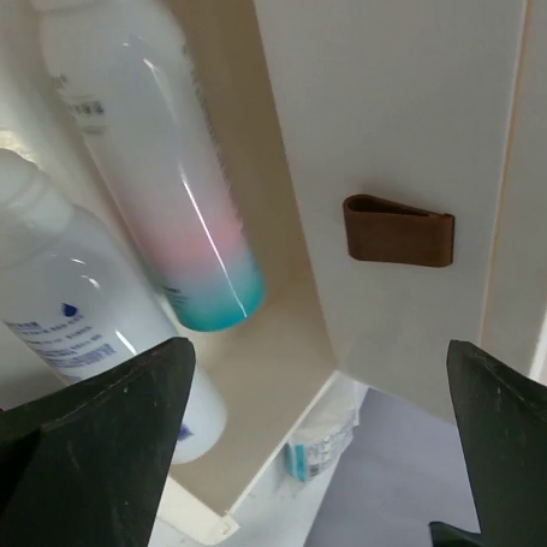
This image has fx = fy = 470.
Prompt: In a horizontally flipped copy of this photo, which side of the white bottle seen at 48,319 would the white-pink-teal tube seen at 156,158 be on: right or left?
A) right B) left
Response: B

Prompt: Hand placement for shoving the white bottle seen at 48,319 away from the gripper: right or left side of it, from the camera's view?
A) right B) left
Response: A

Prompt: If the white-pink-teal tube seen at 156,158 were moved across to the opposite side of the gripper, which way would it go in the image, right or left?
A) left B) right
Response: B

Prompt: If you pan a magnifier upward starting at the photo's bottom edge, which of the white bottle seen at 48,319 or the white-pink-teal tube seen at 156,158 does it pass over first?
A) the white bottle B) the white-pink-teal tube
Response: A

